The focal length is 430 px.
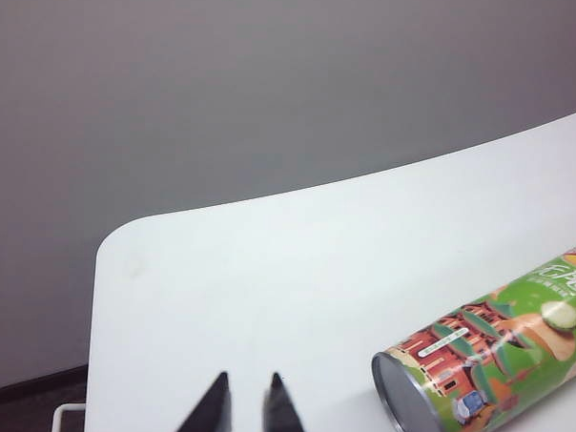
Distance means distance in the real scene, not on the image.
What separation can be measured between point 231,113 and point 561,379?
651 millimetres

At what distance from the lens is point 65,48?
63.1cm

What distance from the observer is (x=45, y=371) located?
1087 mm

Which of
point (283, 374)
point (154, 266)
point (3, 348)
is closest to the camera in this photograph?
point (283, 374)

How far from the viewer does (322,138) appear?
0.86 m

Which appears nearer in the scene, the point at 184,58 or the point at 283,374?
the point at 283,374

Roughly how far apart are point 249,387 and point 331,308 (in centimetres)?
9.3

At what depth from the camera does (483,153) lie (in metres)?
0.52

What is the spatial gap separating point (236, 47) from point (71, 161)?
13.62 inches

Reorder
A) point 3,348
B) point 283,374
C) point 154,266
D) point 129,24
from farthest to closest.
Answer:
point 3,348
point 129,24
point 154,266
point 283,374

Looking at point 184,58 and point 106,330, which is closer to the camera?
point 106,330

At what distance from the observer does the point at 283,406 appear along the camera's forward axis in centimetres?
8.3

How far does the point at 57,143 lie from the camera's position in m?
0.73

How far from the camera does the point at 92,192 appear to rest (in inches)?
31.71

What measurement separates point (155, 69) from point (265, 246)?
40.7cm

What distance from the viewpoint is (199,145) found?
801 millimetres

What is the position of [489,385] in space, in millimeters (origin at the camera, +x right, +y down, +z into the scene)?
(105, 89, 227)

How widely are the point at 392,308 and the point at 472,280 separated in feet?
0.25

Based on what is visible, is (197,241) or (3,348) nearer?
(197,241)

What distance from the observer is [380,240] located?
0.42 meters

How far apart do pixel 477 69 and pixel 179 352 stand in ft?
2.58

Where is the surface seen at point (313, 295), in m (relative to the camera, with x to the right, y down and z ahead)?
(0.022, 0.069, 0.377)

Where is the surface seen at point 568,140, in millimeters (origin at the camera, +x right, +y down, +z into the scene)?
(336, -90, 519)
